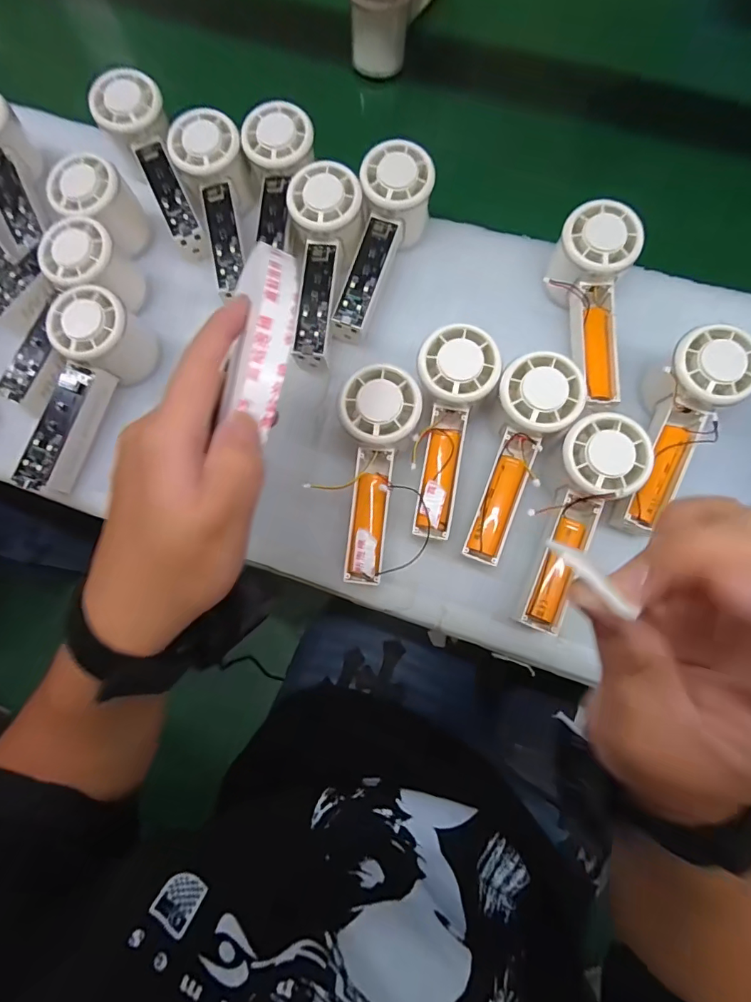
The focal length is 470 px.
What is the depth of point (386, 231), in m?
0.36
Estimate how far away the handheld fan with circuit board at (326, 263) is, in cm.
37.3
